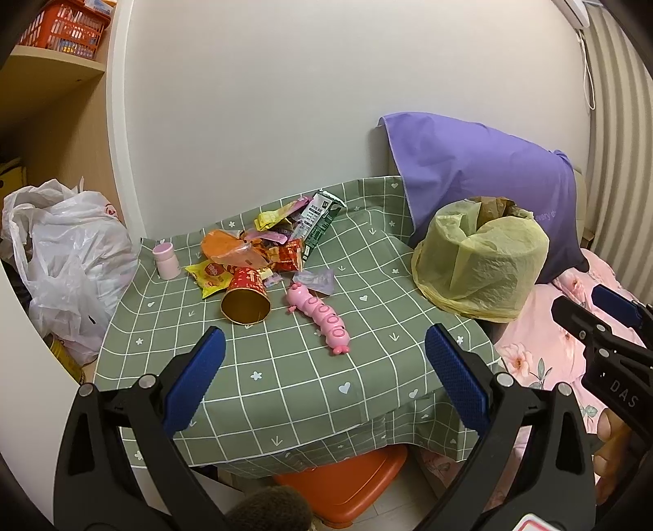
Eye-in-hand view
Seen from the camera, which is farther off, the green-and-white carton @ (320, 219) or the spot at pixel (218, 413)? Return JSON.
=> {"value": "green-and-white carton @ (320, 219)"}
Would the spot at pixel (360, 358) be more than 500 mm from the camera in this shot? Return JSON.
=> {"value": false}
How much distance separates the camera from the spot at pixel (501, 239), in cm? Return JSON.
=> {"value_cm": 32.0}
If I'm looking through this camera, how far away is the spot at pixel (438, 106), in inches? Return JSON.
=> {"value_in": 21.4}
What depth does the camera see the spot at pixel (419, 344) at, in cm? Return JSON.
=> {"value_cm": 32.2}
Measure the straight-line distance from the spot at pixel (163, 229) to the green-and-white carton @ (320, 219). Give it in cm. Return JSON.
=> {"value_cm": 37.9}
